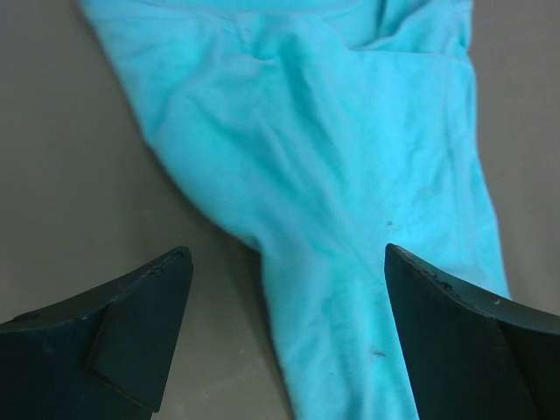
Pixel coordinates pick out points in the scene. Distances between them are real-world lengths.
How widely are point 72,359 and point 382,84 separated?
22.5 centimetres

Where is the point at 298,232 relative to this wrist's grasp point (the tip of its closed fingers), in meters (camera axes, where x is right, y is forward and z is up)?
(0.007, 0.041, 0.007)

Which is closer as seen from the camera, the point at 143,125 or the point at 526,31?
the point at 143,125

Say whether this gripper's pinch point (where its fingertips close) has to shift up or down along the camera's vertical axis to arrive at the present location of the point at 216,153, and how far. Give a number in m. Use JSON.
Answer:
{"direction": "up", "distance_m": 0.049}

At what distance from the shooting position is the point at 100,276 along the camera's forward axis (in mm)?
161

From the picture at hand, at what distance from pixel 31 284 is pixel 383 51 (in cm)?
24.2

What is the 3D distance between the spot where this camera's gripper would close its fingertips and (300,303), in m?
0.047

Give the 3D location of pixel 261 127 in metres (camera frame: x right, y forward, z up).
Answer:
(-0.013, 0.190, 0.046)

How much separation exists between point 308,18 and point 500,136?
202 millimetres

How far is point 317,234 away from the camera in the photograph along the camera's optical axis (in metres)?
0.195

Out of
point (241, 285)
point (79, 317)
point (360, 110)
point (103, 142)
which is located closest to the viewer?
point (79, 317)

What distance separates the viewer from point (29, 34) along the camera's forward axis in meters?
0.159

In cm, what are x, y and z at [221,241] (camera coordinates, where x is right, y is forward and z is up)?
(-3.4, 18.6, -1.7)

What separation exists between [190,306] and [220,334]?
0.88 inches

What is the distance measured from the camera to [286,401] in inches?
7.51

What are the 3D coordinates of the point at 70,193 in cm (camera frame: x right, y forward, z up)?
(-10.1, 15.9, 0.8)

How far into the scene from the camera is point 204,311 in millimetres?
178

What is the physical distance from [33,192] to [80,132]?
0.035 m

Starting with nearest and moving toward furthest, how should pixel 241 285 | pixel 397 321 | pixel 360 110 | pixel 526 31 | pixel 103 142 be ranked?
pixel 397 321 → pixel 103 142 → pixel 241 285 → pixel 360 110 → pixel 526 31

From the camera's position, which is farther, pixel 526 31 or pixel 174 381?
pixel 526 31

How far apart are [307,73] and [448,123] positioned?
0.390ft

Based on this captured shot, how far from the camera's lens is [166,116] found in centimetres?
17.3

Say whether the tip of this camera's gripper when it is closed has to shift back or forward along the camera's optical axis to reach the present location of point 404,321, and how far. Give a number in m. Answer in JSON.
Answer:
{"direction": "back", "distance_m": 0.026}

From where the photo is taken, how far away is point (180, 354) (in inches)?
6.74

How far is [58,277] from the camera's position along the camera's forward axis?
15.4 centimetres

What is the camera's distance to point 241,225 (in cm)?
17.9

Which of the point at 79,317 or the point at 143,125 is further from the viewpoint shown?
the point at 143,125
